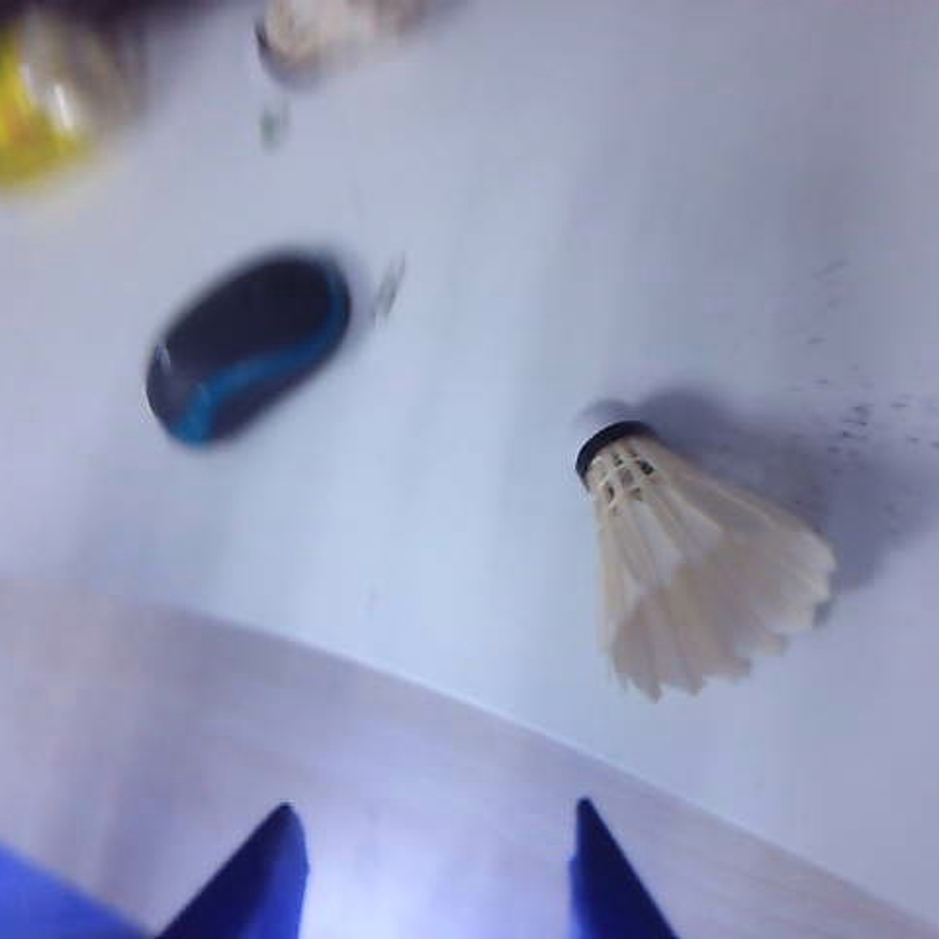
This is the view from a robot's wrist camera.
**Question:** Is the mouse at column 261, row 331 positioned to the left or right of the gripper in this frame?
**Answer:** left

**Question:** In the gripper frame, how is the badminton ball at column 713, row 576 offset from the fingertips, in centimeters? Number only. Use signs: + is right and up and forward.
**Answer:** [5.8, -7.3, 13.3]

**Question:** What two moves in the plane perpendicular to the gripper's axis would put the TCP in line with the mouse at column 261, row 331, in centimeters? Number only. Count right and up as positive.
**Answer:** [-9.9, -5.5]

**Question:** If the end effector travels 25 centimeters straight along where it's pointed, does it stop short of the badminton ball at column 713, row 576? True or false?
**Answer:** false

